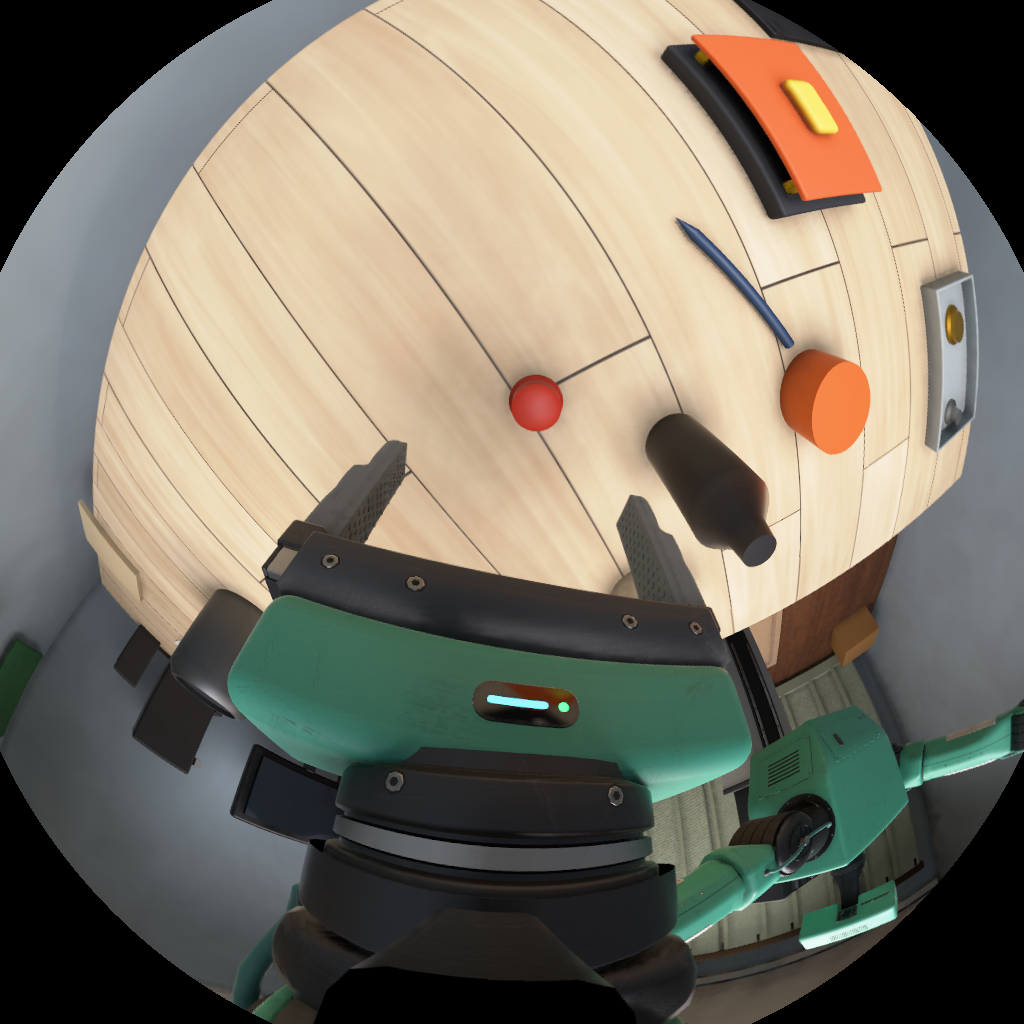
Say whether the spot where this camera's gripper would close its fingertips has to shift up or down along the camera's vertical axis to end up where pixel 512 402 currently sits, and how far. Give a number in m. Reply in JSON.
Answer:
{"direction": "up", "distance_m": 0.069}

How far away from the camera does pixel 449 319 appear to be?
9.08 inches

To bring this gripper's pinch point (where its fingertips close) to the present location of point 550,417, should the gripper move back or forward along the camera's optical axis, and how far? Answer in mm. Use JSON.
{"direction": "forward", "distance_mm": 83}

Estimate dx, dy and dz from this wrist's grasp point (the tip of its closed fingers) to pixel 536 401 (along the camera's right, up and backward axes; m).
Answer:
(0.015, 0.068, -0.077)

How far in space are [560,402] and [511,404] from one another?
1.63 inches

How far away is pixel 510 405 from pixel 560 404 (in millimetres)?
43

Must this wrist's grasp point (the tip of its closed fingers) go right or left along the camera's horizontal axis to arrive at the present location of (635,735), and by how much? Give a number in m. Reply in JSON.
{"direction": "right", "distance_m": 0.020}

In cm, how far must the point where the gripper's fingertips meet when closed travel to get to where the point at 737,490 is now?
13.0

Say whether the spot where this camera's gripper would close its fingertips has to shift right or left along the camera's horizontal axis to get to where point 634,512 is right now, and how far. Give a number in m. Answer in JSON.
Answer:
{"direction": "right", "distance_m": 0.055}

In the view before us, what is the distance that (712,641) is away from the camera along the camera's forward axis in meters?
0.074

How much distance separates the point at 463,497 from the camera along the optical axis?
1.057 ft

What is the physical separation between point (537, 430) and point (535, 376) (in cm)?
4.3

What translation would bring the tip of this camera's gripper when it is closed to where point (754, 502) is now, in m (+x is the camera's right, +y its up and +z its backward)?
(0.140, -0.008, -0.002)

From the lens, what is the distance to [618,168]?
15.1 centimetres

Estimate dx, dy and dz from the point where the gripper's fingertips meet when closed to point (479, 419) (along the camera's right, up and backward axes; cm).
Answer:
(-3.0, 6.4, -11.3)

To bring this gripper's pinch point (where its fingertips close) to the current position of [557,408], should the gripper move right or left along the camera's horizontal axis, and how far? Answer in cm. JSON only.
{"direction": "right", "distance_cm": 3.1}

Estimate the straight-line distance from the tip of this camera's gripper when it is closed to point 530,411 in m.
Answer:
0.103

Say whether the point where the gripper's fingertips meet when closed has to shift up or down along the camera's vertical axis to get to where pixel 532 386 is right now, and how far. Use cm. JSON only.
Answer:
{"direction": "up", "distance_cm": 7.9}

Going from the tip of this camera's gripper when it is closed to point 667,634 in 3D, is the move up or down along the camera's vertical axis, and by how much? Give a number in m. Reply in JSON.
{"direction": "down", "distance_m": 0.043}

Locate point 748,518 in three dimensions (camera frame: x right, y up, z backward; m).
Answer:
(0.135, -0.004, -0.163)
